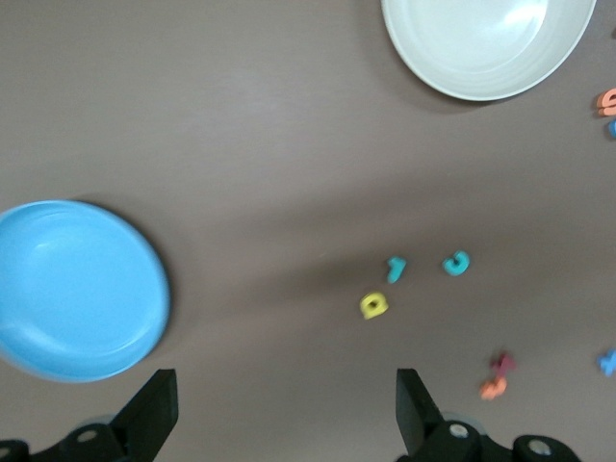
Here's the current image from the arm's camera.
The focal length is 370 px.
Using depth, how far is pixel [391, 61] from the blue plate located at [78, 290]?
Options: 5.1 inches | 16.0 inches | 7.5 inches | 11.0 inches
16.0 inches
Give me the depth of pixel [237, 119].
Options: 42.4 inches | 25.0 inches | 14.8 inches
14.8 inches
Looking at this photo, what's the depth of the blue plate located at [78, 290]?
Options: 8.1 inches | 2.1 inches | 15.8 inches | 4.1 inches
15.8 inches
